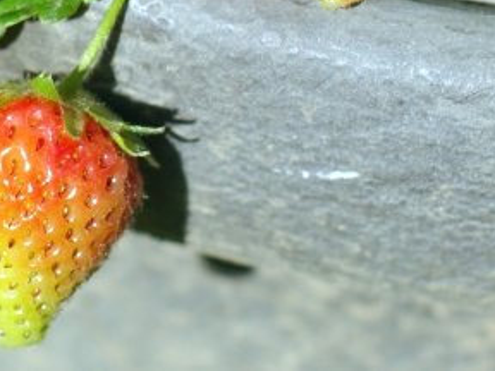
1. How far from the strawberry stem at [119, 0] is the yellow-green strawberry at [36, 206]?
~3.0 cm
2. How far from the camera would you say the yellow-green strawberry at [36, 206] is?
~33.8 cm
